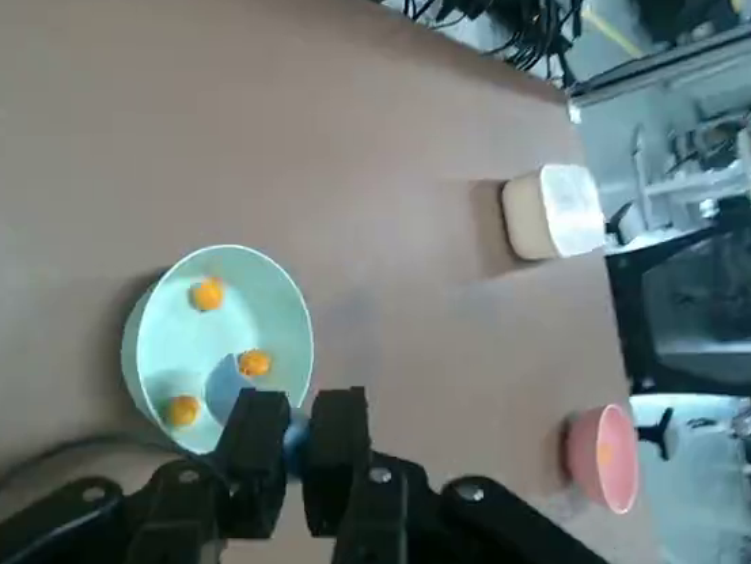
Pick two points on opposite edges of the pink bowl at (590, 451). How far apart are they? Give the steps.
True size ≈ 11.6 cm
Opposite edges: (599, 409), (604, 505)
Apparent size = √((604 - 599)² + (505 - 409)²) = 96 px
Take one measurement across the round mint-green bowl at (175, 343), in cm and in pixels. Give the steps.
True size ≈ 11.9 cm
Opposite edges: (128, 388), (304, 300)
Apparent size = √((304 - 128)² + (388 - 300)²) = 197 px
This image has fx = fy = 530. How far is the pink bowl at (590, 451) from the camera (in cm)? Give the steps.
Depth = focal length × true size / apparent size = 530 × 11.6 / 96 = 64.0 cm
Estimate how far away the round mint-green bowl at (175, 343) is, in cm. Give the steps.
Depth = focal length × true size / apparent size = 530 × 11.9 / 197 = 32.0 cm
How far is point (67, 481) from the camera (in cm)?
26.8
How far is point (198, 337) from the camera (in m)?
0.334
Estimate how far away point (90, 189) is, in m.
0.301
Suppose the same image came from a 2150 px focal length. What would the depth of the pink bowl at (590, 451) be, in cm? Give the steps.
Depth = focal length × true size / apparent size = 2150 × 11.6 / 96 = 259.8 cm
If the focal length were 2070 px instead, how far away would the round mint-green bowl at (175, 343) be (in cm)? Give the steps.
Depth = focal length × true size / apparent size = 2070 × 11.9 / 197 = 125.0 cm
